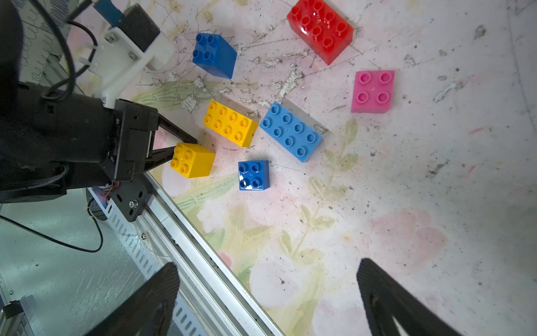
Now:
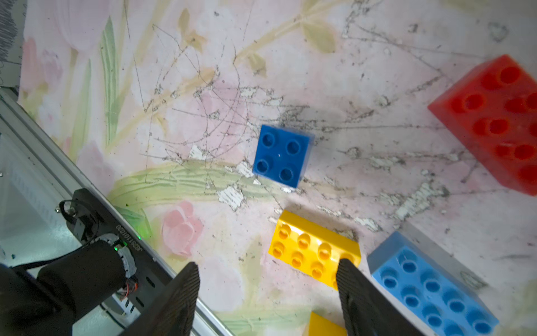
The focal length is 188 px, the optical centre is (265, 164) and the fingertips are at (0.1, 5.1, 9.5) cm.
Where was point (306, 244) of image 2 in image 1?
[225, 113]
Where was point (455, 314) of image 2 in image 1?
[298, 135]
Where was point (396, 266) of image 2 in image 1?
[271, 115]
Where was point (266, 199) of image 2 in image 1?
[210, 100]
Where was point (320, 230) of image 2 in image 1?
[237, 110]
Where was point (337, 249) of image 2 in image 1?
[244, 117]
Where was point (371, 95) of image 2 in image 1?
[265, 25]
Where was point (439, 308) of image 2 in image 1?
[291, 133]
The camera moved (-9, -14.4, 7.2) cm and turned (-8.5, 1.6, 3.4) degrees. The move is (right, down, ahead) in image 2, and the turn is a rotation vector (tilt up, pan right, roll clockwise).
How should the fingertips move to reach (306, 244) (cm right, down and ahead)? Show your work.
Match in image 1: (225, 113)
Lens distortion: small
Without the rotation = (225, 113) rotated by (8.5, -1.6, -3.4) degrees = (213, 84)
Shift in y = 84 - 244 = -160 px
Pixels from centre = 84 - 164 = -80 px
Depth = (focal length * move down - pixels from centre * move ahead) / shift = (188 * (-14.4) - (-80) * 7.2) / (-160) = (-2707.2 - (-576)) / (-160) = -2131.2 / (-160) = 13.3 cm
Right of the camera ~ 2.9 cm
Down from the camera ~ 5.3 cm
Offset = (right, down, depth) - fingertips = (2.9, 5.3, 13.3) - (0.1, 5.1, 9.5) = (2.8, 0.2, 3.8) cm
Between the fingers? no
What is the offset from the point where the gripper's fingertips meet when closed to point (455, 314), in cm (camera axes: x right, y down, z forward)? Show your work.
Match in image 1: (298, 135)
Lens distortion: small
Without the rotation = (298, 135) rotated by (8.5, -1.6, -3.4) degrees = (291, 104)
Shift in y = 104 - 314 = -210 px
Pixels from centre = 104 - 164 = -60 px
Depth = (focal length * move down - pixels from centre * move ahead) / shift = (188 * (-14.4) - (-60) * 7.2) / (-210) = (-2707.2 - (-432)) / (-210) = -2275.2 / (-210) = 10.8 cm
Right of the camera ~ 10.9 cm
Down from the camera ~ 8.0 cm
Offset = (right, down, depth) - fingertips = (10.9, 8.0, 10.8) - (0.1, 5.1, 9.5) = (10.8, 2.9, 1.3) cm
Between the fingers? no
